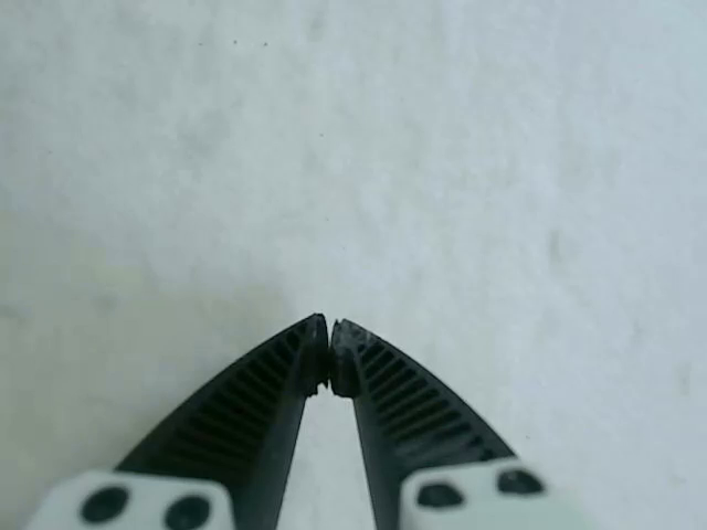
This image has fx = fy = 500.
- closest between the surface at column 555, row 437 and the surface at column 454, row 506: the surface at column 454, row 506
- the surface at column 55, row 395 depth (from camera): 0.14m
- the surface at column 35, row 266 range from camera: 0.15m
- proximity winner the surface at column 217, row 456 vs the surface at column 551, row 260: the surface at column 217, row 456
